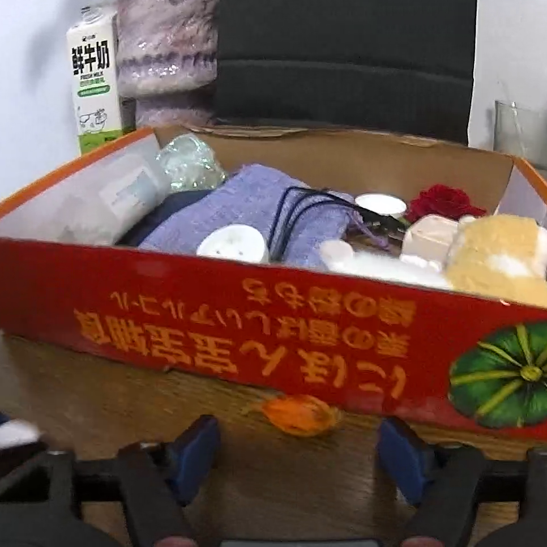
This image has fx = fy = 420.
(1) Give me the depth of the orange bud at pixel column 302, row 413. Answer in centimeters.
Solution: 16.3 centimeters
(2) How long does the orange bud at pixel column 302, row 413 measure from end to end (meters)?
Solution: 0.032 meters
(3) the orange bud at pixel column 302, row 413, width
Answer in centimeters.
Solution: 1.7 centimeters
